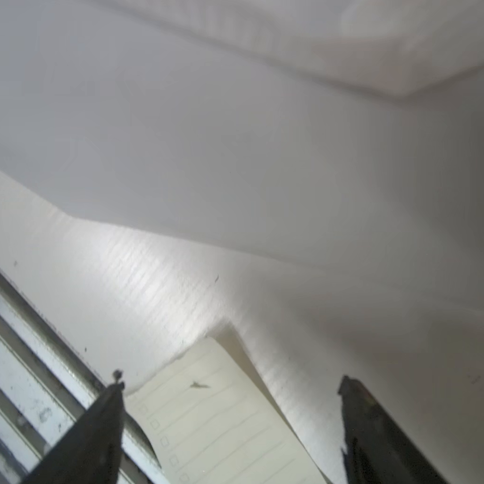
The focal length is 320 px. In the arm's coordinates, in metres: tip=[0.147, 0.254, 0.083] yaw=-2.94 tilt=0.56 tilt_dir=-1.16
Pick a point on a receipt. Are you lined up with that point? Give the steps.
Receipt: pixel (209, 440)
Going straight down, the gripper lands at: (248, 334)
Offset right in the image: about -0.020 m
Offset up in the image: about -0.055 m
Image right, in the arm's axes = (cos(yaw), sin(yaw)) = (cos(-2.94), sin(-2.94)) = (-0.980, -0.200)
Image up, in the arm's axes = (-sin(yaw), cos(yaw)) = (0.200, -0.980)
Move = offset right * image right + offset up * image up = -0.020 * (-0.980, -0.200) + (-0.055) * (0.200, -0.980) = (0.009, 0.058) m
Goal = tip + move = (0.147, 0.254) + (0.009, 0.058) = (0.156, 0.312) m
Length of the move = sqrt(0.009^2 + 0.058^2) = 0.059 m
Lined up (within 0.02 m)? 0.059 >= 0.02, so no
